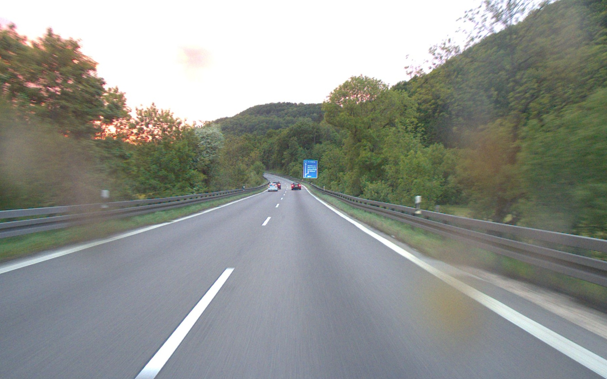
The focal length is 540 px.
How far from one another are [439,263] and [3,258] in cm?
901

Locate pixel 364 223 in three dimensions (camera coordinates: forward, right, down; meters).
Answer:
(24.27, 2.76, 1.43)

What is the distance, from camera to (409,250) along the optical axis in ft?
46.7

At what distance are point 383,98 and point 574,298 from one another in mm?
72717

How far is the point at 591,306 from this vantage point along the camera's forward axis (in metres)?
7.40

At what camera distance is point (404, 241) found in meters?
16.3

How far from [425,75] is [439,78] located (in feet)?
14.7

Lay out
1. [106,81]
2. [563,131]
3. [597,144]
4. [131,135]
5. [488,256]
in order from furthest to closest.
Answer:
1. [131,135]
2. [106,81]
3. [563,131]
4. [597,144]
5. [488,256]

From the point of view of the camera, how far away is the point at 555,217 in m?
21.6

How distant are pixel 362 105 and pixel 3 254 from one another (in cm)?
7151

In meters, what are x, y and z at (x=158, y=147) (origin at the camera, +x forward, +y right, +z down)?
(53.70, -14.38, -3.91)

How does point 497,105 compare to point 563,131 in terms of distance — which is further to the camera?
point 497,105

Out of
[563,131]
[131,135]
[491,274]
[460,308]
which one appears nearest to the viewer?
[460,308]

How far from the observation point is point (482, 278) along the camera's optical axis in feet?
31.8

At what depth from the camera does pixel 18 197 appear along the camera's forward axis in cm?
1781

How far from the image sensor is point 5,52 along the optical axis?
2720 centimetres

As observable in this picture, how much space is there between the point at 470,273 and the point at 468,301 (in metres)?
2.94

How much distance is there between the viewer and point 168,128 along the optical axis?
54166mm

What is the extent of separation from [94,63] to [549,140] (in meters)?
22.1

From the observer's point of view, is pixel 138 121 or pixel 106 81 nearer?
pixel 106 81

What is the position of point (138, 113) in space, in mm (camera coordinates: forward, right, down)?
(55042, -16698, -7307)

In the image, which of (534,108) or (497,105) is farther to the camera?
(497,105)

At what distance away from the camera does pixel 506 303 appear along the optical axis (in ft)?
24.4
